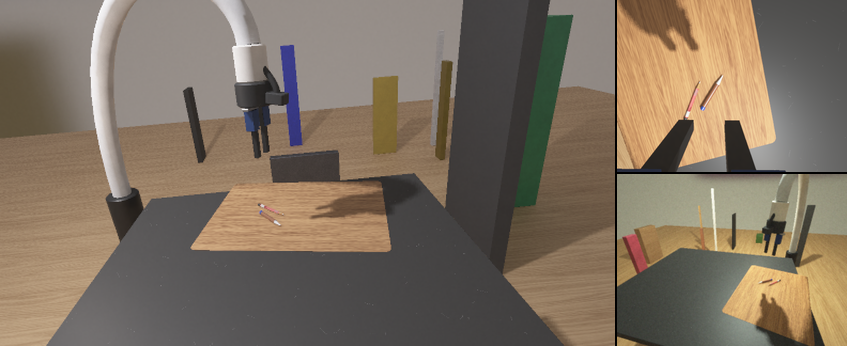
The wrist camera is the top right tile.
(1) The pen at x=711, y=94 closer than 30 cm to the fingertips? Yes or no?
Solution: yes
